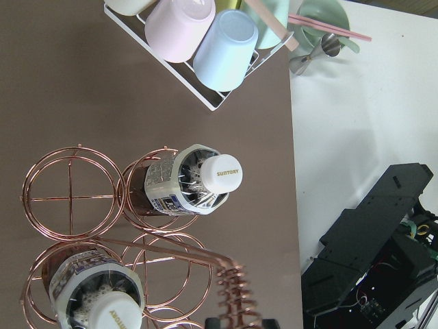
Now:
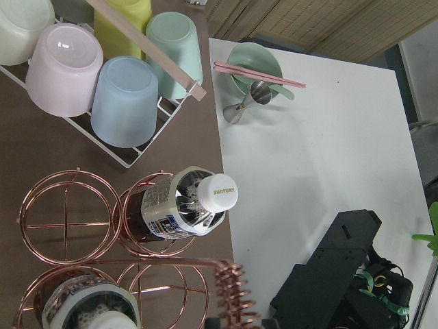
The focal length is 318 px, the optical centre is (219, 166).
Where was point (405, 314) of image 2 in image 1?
out of view
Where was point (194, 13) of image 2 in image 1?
out of view
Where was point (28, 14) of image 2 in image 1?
out of view
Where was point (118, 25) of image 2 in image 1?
out of view
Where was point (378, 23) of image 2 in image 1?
out of view
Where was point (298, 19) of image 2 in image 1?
out of view
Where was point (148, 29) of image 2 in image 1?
out of view
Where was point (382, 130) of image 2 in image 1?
out of view
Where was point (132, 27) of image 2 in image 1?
out of view
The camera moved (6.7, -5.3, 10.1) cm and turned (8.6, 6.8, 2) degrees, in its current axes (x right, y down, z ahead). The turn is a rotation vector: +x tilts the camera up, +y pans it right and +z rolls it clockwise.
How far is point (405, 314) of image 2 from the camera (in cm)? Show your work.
In image 1: out of view, so can't triangulate
Depth by eye ≈ 63.7 cm
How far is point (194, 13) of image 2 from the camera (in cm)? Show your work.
In image 1: out of view, so can't triangulate
Depth by eye ≈ 56.5 cm
